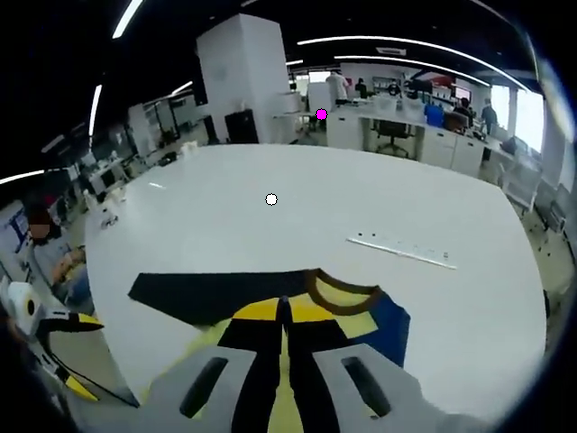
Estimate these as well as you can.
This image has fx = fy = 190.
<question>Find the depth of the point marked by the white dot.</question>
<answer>roughly 23.8 inches</answer>
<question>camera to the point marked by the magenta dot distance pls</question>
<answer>roughly 79.7 inches</answer>
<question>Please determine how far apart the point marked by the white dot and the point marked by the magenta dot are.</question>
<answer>roughly 74.8 inches</answer>
